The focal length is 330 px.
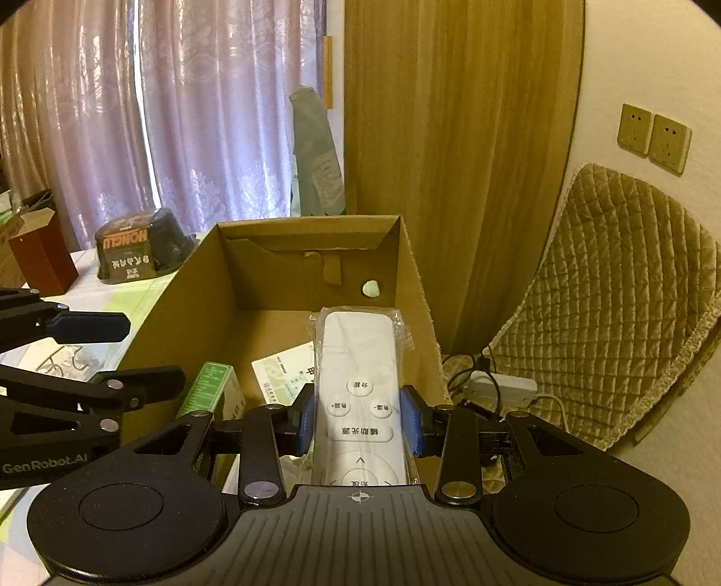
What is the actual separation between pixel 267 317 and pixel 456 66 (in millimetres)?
533

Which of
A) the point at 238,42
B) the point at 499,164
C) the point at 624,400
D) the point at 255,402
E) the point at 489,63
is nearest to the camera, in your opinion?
the point at 255,402

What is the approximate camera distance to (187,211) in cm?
137.7

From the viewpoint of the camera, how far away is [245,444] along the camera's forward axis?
2.88 inches

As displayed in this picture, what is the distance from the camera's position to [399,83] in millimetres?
486

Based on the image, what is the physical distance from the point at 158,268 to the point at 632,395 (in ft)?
2.592

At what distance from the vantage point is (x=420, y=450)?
0.094m

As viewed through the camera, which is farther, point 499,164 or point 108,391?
point 499,164

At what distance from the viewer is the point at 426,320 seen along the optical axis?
22.0cm

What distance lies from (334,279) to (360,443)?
285 millimetres

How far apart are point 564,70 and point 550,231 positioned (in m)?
0.395

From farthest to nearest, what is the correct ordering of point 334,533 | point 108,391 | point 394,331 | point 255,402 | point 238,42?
point 238,42
point 255,402
point 394,331
point 108,391
point 334,533

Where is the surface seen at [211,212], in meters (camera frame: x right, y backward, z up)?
(-0.681, -1.395, 0.462)

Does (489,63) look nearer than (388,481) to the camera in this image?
No

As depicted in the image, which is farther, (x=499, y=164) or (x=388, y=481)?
(x=499, y=164)

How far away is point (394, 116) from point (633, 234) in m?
0.459

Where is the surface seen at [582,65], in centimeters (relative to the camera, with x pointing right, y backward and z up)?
(47.0, -44.6, 52.2)

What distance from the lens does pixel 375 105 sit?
0.510 m

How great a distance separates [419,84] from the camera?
0.487m

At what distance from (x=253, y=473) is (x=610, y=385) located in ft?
1.908

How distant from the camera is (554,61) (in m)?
0.449

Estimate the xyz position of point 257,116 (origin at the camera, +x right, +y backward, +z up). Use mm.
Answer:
(-415, -1162, 796)

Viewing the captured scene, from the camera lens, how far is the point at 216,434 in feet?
0.273
